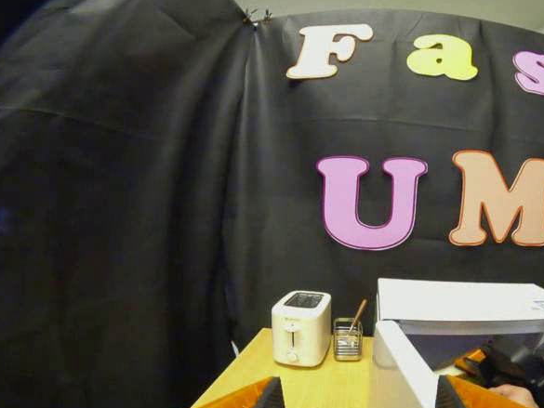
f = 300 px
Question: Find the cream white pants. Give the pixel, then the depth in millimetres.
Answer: No cream white pants visible.

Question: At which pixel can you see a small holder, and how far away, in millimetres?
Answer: 347,343, 632 mm

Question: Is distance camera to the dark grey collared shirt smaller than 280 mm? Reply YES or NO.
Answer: Dark grey collared shirt not found.

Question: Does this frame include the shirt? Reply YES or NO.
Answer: NO.

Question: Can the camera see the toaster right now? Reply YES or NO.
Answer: YES.

